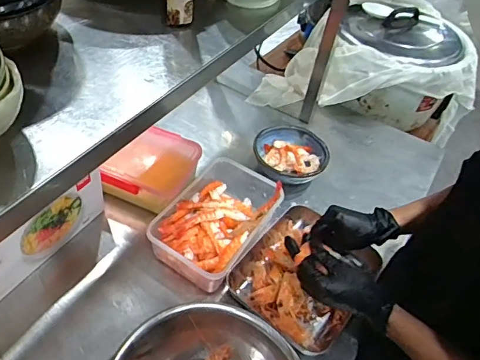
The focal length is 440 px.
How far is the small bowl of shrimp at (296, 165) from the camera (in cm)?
99.0
